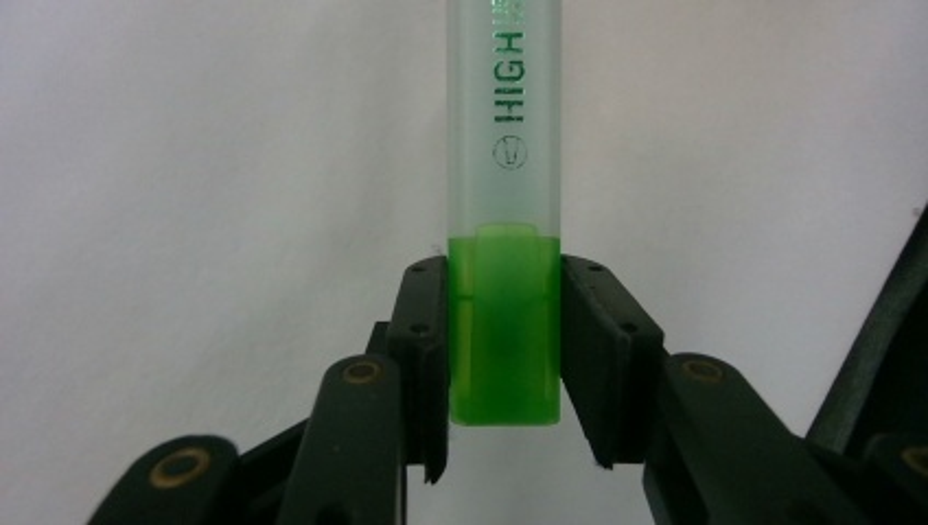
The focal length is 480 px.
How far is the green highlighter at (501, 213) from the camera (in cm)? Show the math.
Physical span ~ 2.0 cm
Edges: (449, 213), (559, 213)
Apparent span = 559 - 449 = 110 px
Depth = focal length * physical span / apparent span = 480 * 2.0 / 110 = 8.7 cm
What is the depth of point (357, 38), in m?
0.153
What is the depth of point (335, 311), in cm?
14.3
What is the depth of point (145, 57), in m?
0.144
